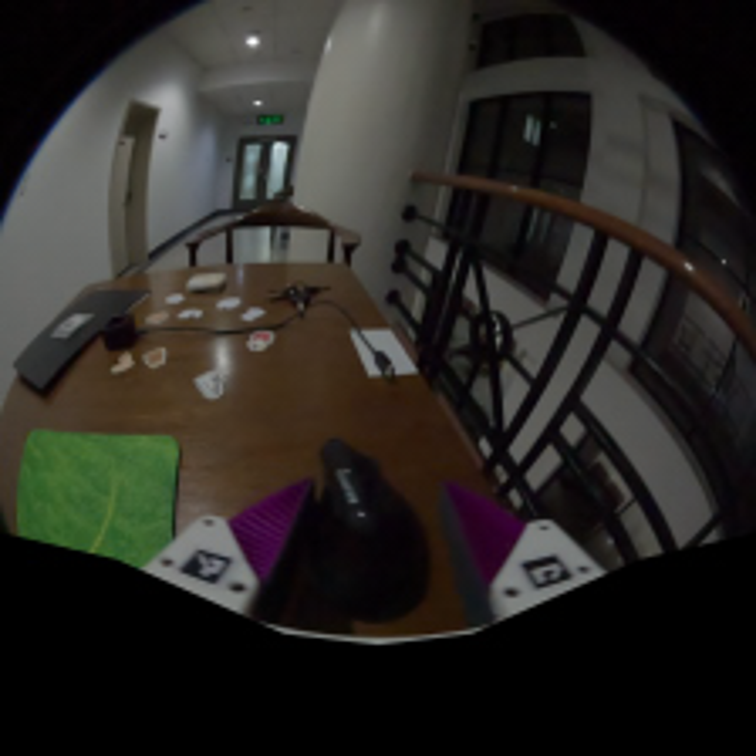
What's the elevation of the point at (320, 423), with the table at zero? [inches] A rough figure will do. Approximately 0 inches
